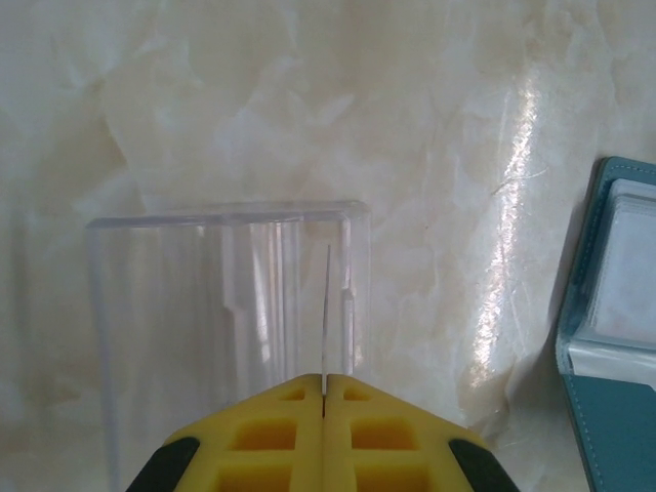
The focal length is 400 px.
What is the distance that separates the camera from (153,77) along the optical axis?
0.490 ft

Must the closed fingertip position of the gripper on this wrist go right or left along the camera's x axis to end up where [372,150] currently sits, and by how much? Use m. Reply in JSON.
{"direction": "right", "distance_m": 0.020}

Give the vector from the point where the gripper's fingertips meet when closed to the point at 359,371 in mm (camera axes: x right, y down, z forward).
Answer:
(16, 19, 81)

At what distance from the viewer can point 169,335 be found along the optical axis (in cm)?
16.3

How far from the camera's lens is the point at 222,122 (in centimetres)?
15.4

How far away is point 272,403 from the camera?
0.248ft

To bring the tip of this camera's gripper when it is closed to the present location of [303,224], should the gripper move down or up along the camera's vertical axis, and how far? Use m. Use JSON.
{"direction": "up", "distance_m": 0.044}

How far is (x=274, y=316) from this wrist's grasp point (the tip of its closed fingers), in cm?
7.7

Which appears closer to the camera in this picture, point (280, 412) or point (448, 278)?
point (280, 412)

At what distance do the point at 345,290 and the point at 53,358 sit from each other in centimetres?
12.0

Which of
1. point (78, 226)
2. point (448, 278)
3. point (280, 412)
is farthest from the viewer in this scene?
point (448, 278)

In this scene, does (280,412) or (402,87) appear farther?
(402,87)

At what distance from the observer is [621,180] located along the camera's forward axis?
17.0cm

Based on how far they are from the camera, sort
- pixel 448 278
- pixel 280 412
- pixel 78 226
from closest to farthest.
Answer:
pixel 280 412 → pixel 78 226 → pixel 448 278

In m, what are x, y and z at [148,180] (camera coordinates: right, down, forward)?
(-0.066, -0.026, 0.154)

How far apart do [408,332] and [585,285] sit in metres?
0.08

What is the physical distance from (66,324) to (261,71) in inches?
4.92

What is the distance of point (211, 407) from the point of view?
0.17m

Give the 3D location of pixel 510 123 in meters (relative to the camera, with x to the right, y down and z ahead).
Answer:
(0.079, -0.053, 0.168)

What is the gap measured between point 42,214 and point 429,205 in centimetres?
15.2

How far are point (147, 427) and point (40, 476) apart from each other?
0.05 meters

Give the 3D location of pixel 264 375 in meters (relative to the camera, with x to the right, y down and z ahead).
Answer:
(-0.024, 0.053, 0.170)

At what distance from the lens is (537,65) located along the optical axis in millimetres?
166

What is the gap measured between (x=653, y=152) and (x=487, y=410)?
0.451 ft

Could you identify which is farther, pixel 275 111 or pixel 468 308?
pixel 468 308

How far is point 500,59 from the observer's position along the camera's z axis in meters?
0.16

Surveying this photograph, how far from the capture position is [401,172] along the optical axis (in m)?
0.17
